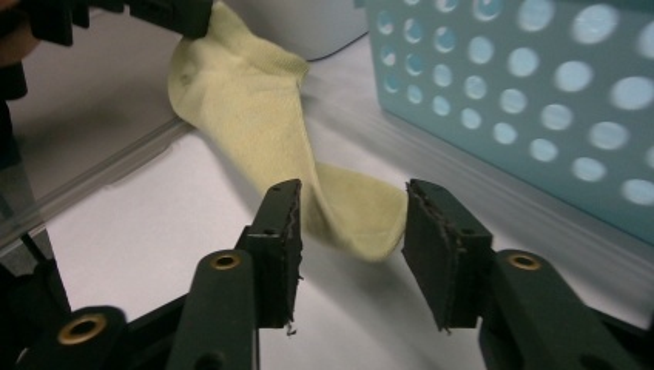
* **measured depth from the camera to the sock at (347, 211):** 0.12 m
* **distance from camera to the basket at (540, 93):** 0.11 m
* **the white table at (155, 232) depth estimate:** 0.16 m
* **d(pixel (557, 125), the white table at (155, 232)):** 0.17 m
